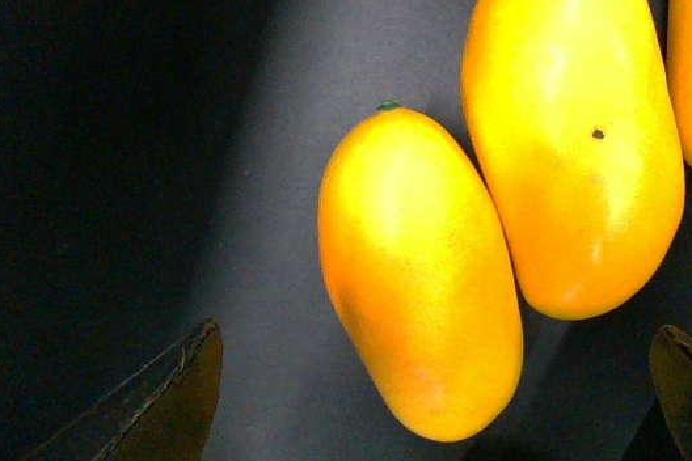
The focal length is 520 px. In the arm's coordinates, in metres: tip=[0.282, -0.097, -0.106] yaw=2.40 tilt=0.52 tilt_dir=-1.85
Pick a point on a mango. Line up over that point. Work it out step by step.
Mango: at (420, 270)
Where the gripper would land: (463, 296)
Error right in the picture ~ -0.012 m
Error up in the picture ~ 0.007 m
Picture right, in the arm's axes = (cos(yaw), sin(yaw)) = (cos(2.40), sin(2.40)) = (-0.737, 0.675)
Picture up, in the arm's axes = (-sin(yaw), cos(yaw)) = (-0.675, -0.737)
Move = error right * picture right + error up * picture up = -0.012 * (-0.737, 0.675) + 0.007 * (-0.675, -0.737) = (0.004, -0.013) m
Target = tip + move = (0.282, -0.097) + (0.004, -0.013) = (0.286, -0.110) m
Length of the move = sqrt(0.004**2 + (-0.013)**2) = 0.014 m
Lined up already (within 0.02 m)? 0.014 < 0.02, so yes
